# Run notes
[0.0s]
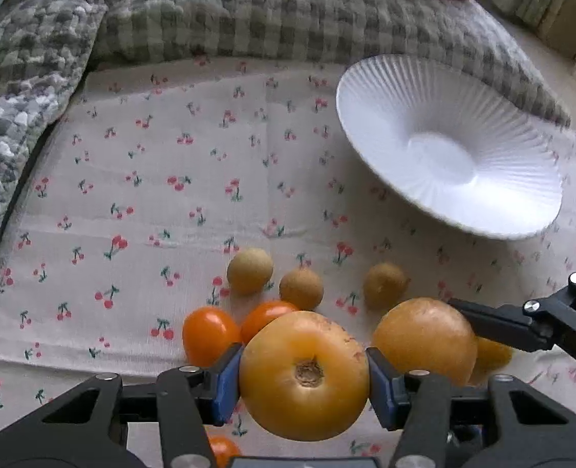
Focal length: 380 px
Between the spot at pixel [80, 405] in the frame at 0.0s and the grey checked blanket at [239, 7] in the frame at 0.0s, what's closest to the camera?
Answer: The spot at pixel [80, 405] in the frame at 0.0s
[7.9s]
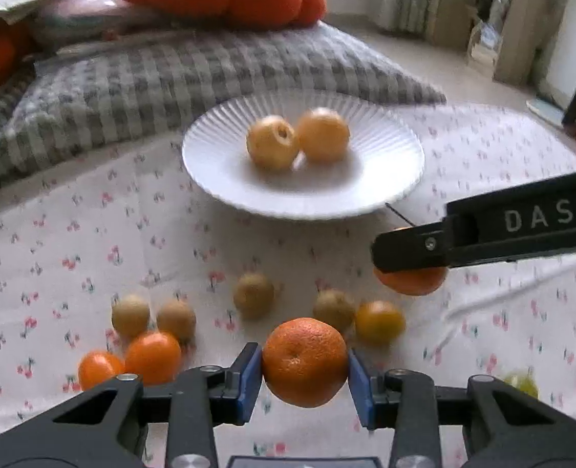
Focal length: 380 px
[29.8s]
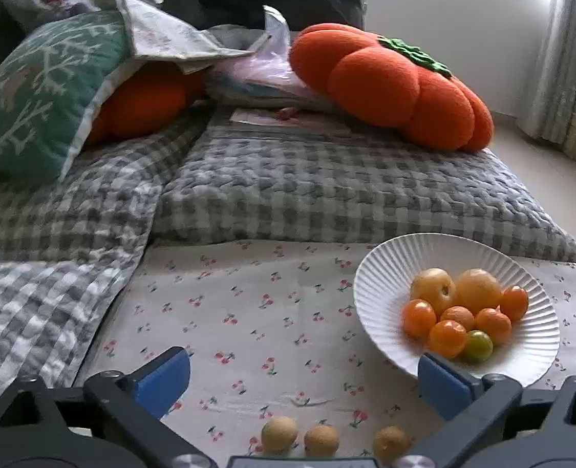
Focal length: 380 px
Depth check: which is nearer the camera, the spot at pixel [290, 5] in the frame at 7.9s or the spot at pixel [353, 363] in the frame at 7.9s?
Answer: The spot at pixel [353, 363] in the frame at 7.9s
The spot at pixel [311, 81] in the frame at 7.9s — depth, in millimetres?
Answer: 453 millimeters
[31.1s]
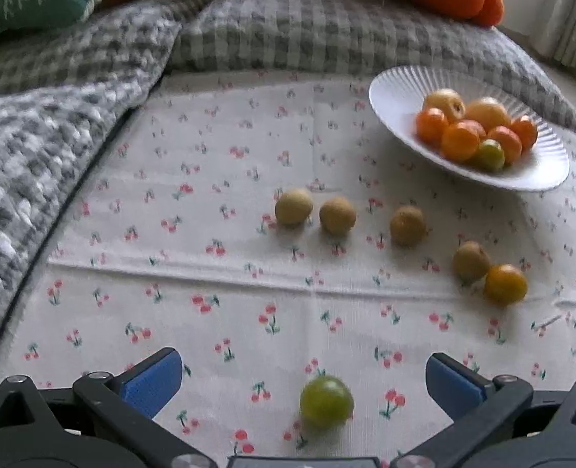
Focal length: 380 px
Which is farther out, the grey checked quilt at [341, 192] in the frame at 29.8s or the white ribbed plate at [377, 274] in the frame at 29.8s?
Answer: The grey checked quilt
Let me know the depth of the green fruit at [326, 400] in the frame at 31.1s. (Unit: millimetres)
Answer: 178 millimeters
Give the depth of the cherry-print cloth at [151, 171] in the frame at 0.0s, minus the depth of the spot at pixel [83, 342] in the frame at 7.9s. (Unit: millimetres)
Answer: 45 millimeters
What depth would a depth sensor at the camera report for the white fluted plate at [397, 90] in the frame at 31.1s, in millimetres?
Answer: 370 millimeters
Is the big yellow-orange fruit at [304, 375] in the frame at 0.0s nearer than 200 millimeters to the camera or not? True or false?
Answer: True
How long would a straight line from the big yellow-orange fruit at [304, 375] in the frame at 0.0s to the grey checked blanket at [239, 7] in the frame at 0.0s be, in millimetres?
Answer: 353 millimeters
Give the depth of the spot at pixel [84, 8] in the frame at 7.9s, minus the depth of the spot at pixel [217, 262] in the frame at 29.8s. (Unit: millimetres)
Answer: 70 millimeters
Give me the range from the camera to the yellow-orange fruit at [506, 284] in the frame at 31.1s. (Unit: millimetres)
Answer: 231 millimeters
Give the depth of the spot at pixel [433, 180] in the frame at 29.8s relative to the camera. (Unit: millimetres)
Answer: 478 millimeters
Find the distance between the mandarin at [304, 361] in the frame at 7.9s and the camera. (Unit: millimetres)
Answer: 124 millimeters
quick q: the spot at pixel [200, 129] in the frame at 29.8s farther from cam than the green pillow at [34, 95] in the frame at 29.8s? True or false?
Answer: True
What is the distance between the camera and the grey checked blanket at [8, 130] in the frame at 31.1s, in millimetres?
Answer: 263 millimeters
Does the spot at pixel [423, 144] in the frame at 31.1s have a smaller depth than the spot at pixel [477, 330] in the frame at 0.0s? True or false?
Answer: False
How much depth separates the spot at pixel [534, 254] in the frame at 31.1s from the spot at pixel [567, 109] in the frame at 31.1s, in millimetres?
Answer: 165 millimeters
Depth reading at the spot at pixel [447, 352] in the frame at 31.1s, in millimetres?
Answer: 217 millimeters
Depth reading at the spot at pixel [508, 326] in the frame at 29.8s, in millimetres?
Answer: 304 millimeters
